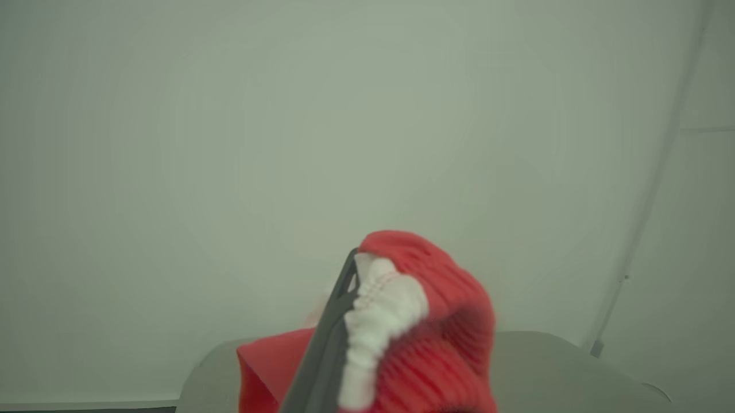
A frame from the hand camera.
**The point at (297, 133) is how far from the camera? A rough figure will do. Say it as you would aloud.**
Five hundred twenty-six millimetres.

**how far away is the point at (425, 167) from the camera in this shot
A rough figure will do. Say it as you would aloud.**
Five hundred ninety-two millimetres.

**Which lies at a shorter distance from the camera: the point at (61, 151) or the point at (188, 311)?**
The point at (61, 151).

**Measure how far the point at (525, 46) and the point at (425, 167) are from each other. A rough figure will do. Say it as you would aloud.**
Three hundred twenty-one millimetres.

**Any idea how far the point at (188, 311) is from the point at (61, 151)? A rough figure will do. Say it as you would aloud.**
Three hundred forty-nine millimetres.

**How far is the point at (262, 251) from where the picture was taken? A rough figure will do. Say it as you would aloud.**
Five hundred sixty-five millimetres.

